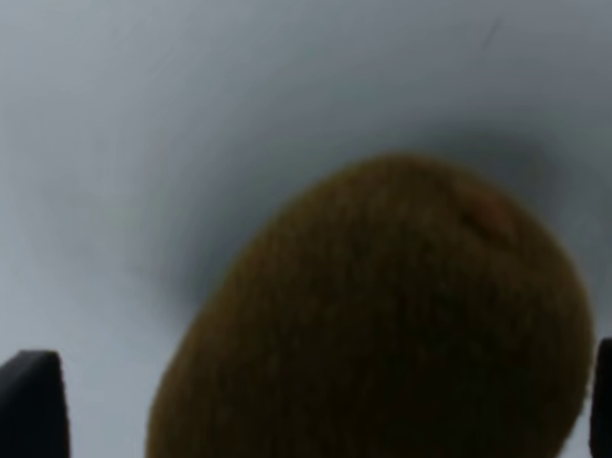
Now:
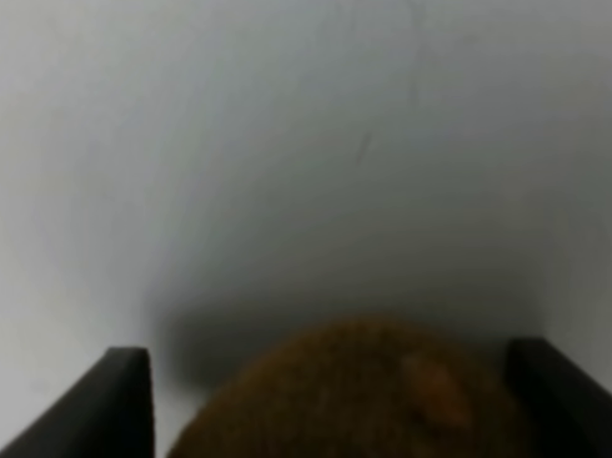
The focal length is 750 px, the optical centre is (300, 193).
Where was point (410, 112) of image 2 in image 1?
[523, 5]
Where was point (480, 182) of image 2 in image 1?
[576, 78]
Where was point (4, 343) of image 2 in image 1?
[106, 217]
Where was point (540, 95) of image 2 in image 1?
out of view
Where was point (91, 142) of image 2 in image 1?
[227, 16]
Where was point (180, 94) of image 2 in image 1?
out of view
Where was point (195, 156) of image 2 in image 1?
[321, 36]
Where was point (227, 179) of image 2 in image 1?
[347, 60]
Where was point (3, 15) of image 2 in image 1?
out of view
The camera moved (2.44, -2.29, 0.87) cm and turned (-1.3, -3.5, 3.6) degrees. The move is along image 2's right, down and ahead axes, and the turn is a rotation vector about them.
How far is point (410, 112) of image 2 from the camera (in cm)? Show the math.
In image 1: (523, 5)
Lens distortion: small
Without the rotation = (523, 5) rotated by (1.3, 3.5, -3.6) degrees = (562, -33)
Disparity in x = 562 − 410 = 152 px
Pixels from centre = 562 − 300 = 262 px
Depth = (focal length × move right − pixels from centre × move ahead) ÷ disparity = (750 × 2.44 − 262 × 0.87) ÷ 152 = (1830 − 227.94) ÷ 152 = 1602.06 ÷ 152 = 10.5 cm
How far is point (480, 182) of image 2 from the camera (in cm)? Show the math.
In image 1: (576, 78)
Lens distortion: small
Without the rotation = (576, 78) rotated by (1.3, 3.5, -3.6) degrees = (622, 38)
Disparity in y = 38 − 182 = -144 px
Pixels from centre = 38 − 193 = -155 px
Depth = (focal length × move down − pixels from centre × move ahead) ÷ disparity = (750 × (-2.29) − (-155) × 0.87) ÷ (-144) = (-1717.5 − (-134.85)) ÷ (-144) = -1582.65 ÷ (-144) = 11.0 cm
